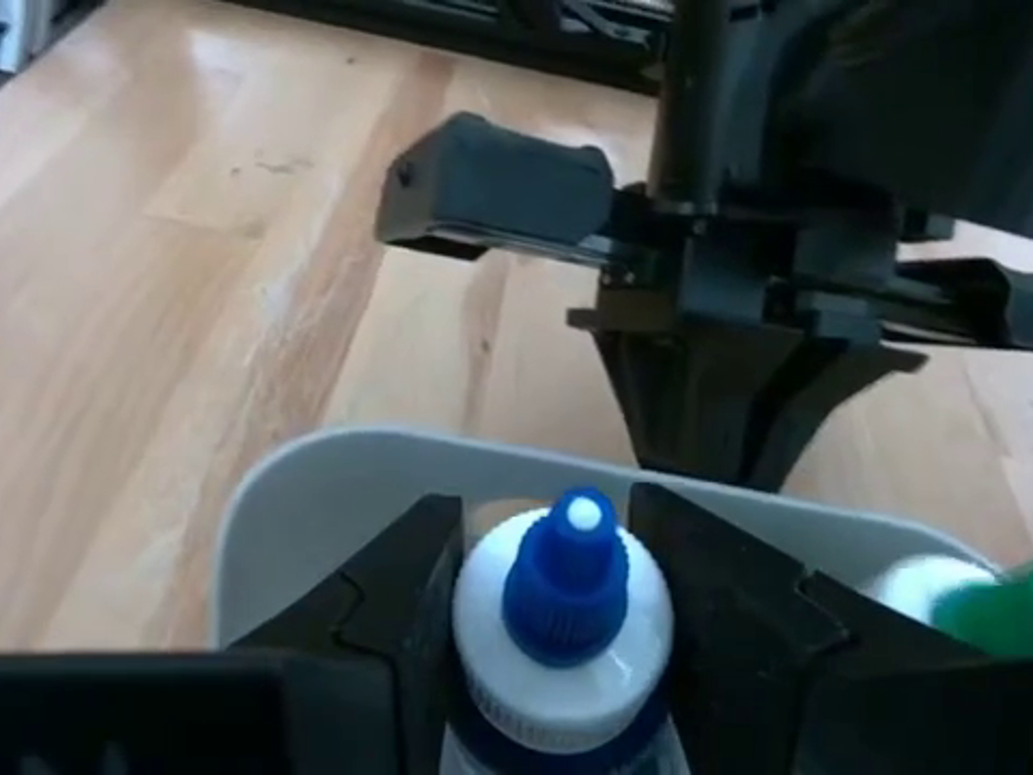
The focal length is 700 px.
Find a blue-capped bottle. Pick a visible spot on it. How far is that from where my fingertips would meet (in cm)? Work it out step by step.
Where the fingertips would meet: at (549, 509), depth ≈ 10.9 cm
Blue-capped bottle: at (560, 590), depth ≈ 7.3 cm
Ahead = object depth - fingertip depth = 7.3 - 10.9 = -3.6 cm
Right of the fingertips ≈ -0.2 cm
Down from the fingertips ≈ 0.2 cm
Total distance = √(ahead² + right² + down²) = √((-3.6)² + (-0.2)² + 0.2²) = 3.6 cm
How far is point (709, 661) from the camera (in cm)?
7.9
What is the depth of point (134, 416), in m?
0.207
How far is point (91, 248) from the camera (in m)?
0.247
